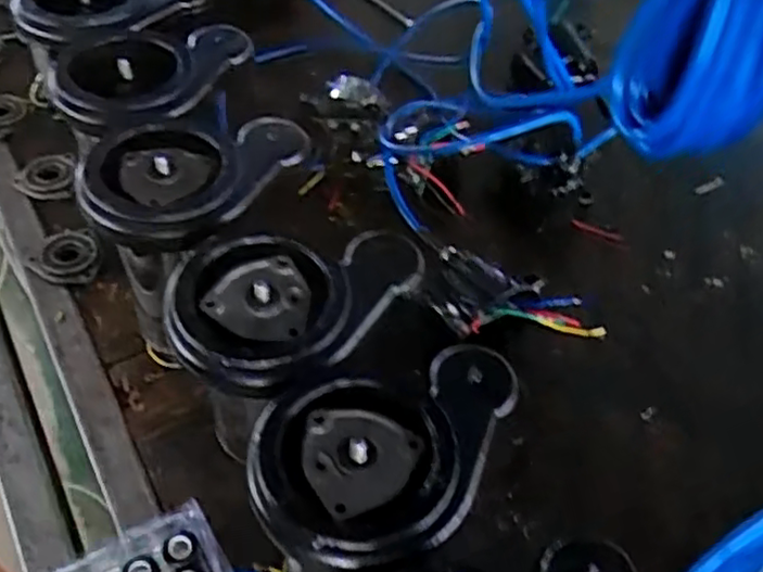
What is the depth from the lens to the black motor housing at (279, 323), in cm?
46.9
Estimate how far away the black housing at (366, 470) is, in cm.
41.1
